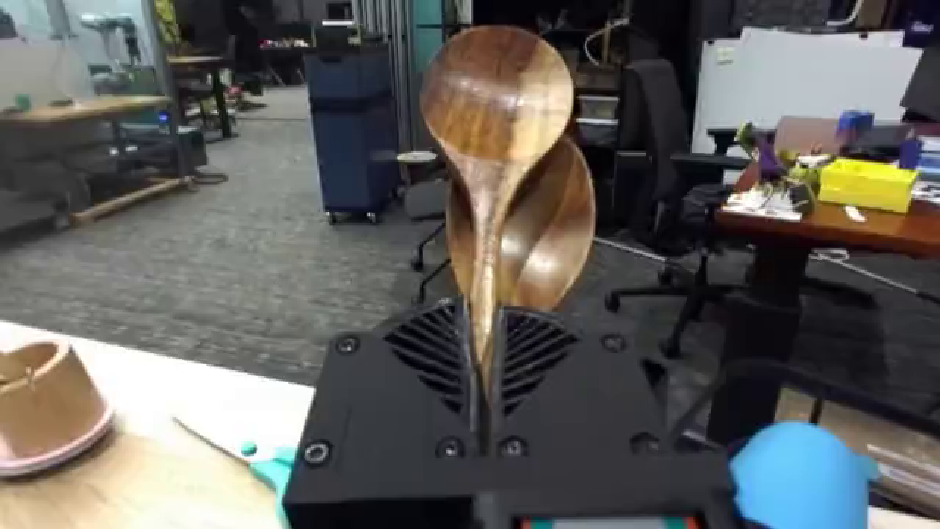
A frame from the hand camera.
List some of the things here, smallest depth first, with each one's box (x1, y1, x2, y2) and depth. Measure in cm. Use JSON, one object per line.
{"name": "blue plastic object", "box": [731, 422, 877, 529], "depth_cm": 24.4}
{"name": "blue plastic object", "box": [248, 447, 297, 529], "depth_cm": 34.1}
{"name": "pink coaster", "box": [0, 406, 113, 478], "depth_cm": 34.2}
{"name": "teal scissors", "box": [173, 416, 297, 529], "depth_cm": 34.7}
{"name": "wooden cup", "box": [0, 342, 113, 476], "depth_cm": 35.2}
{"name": "yellow box", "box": [818, 157, 916, 213], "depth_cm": 125.2}
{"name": "blue plastic object", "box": [899, 138, 922, 170], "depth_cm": 129.9}
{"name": "brown wooden desk", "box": [708, 118, 940, 444], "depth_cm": 133.6}
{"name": "black office chair", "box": [605, 59, 749, 357], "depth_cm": 199.0}
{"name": "blue plastic object", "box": [837, 110, 874, 138], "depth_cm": 219.5}
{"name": "black office chair", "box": [404, 178, 451, 304], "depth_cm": 248.0}
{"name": "whiteboard", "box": [692, 28, 921, 153], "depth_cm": 303.0}
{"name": "dark blue cabinet", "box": [306, 46, 400, 222], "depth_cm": 321.0}
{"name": "brown wooden desk", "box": [0, 96, 192, 223], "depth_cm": 331.3}
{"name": "whiteboard", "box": [0, 38, 94, 107], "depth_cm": 339.9}
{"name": "brown wooden desk", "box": [167, 56, 232, 138], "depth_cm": 531.2}

